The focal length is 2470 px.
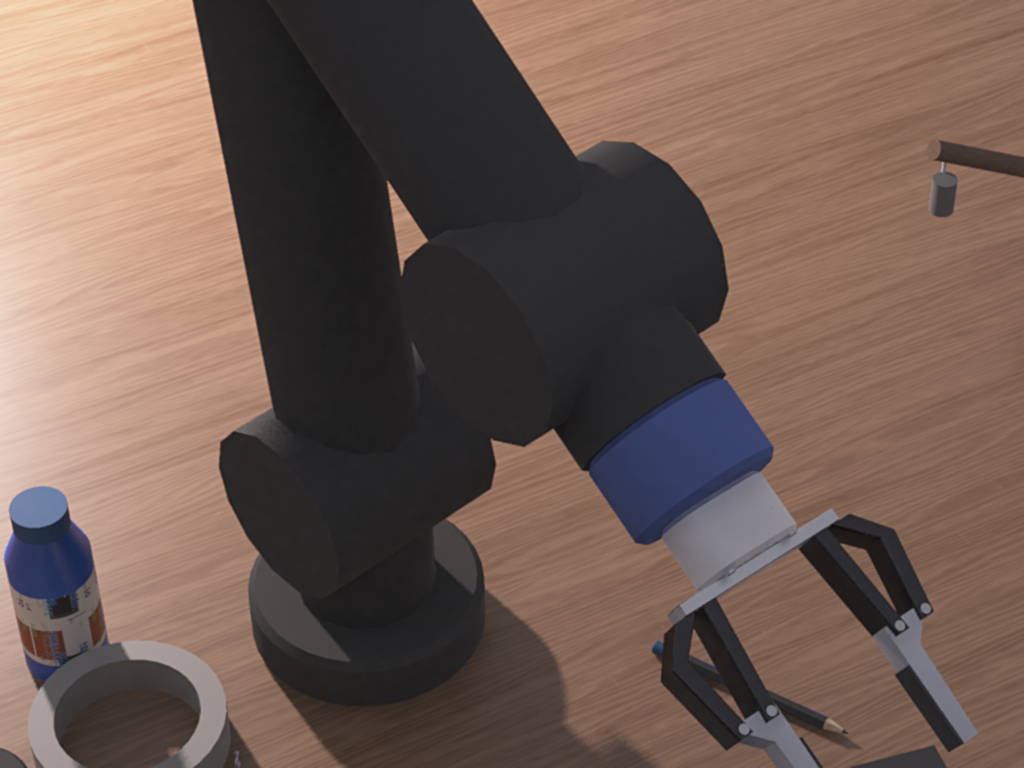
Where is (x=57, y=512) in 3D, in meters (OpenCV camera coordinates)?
(-0.232, 0.066, 1.259)

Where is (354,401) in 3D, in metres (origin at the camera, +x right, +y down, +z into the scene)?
(-0.077, 0.009, 1.202)

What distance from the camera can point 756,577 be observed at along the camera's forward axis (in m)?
1.373

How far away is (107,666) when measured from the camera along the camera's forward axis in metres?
1.302

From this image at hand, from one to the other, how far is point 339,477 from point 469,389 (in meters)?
0.164

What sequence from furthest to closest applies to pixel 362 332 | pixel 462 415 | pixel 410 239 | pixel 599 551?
1. pixel 410 239
2. pixel 599 551
3. pixel 362 332
4. pixel 462 415

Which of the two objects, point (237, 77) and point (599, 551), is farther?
point (599, 551)

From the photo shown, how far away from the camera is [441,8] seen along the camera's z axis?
103.4cm

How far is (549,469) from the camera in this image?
4.720 feet

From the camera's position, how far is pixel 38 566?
1266mm

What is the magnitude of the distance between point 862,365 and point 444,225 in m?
0.519

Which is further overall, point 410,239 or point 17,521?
point 410,239

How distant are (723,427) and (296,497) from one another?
27.4 centimetres

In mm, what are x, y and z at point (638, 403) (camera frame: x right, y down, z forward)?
(53, 8, 1026)

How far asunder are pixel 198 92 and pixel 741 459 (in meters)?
0.798

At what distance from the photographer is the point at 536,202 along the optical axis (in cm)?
103.6

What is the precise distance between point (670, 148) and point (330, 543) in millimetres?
547

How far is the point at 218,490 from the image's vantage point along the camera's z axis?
142.9 cm

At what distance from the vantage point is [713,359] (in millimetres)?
1055

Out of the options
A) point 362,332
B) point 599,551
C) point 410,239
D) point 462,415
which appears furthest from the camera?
point 410,239

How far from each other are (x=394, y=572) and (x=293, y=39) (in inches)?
13.14

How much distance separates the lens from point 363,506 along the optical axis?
47.96 inches
